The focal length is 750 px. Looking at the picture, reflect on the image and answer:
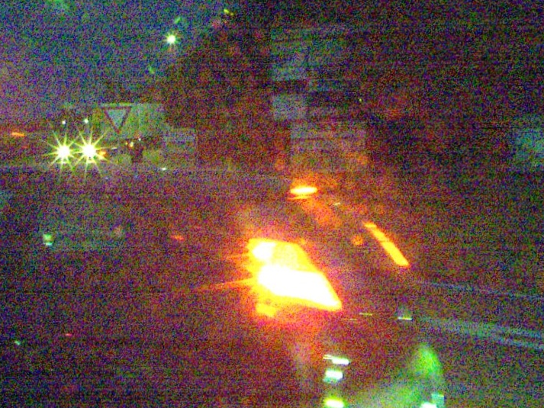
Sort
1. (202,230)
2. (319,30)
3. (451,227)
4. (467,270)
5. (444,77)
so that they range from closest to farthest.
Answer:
(202,230)
(467,270)
(451,227)
(444,77)
(319,30)

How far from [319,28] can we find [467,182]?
8.40 meters

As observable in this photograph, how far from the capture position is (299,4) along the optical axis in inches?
1028

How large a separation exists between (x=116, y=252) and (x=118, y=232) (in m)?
0.23

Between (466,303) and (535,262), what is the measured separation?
3.03m

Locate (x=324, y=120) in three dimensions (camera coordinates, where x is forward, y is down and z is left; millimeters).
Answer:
(26373, -2734, -1642)

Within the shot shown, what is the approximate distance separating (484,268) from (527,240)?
3729 mm

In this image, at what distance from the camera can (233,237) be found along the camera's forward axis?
254 cm

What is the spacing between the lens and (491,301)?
902cm

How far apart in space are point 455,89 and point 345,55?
6.38 m

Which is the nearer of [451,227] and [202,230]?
[202,230]

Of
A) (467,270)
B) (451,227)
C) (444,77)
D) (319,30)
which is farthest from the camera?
(319,30)

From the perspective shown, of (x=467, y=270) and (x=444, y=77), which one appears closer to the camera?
(x=467, y=270)

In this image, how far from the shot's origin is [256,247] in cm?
258

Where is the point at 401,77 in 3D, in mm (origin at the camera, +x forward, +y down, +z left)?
(23063, -3573, -3590)

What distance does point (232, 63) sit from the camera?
92.5 ft

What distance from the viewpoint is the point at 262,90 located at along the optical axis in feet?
103

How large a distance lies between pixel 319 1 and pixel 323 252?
24274mm

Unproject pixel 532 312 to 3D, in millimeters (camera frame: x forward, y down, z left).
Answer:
(8445, 1026, -2519)

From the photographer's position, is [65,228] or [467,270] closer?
[65,228]

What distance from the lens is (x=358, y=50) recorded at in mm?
22584

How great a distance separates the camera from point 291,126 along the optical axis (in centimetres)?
3185

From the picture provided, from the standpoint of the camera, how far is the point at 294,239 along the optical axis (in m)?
2.65
